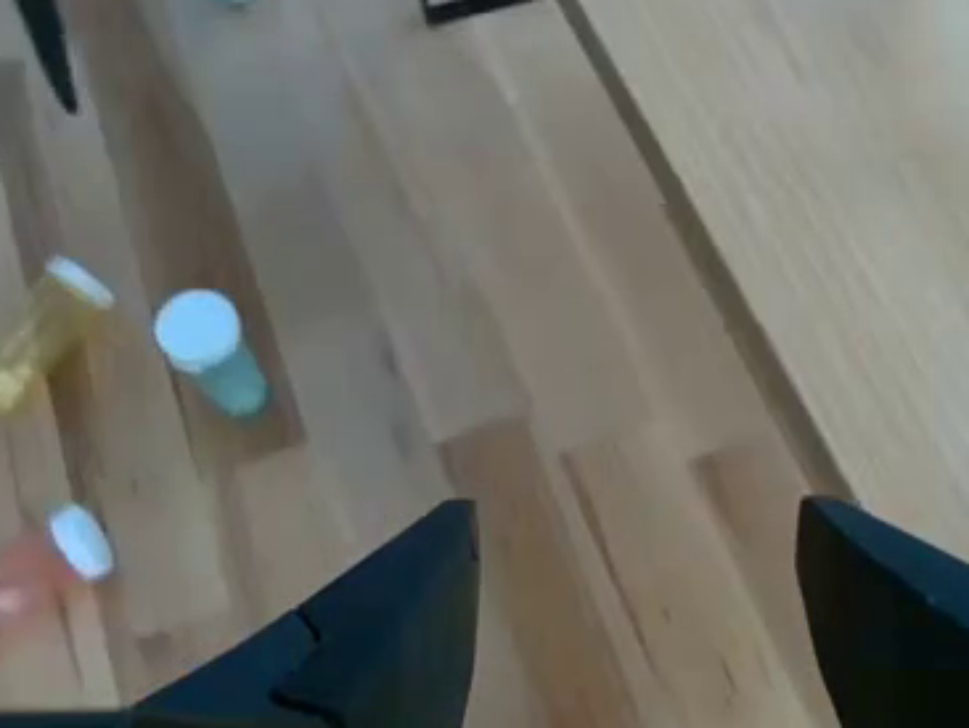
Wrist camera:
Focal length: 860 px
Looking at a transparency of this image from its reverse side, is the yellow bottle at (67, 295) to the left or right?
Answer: right
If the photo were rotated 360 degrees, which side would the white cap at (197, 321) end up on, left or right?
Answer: left
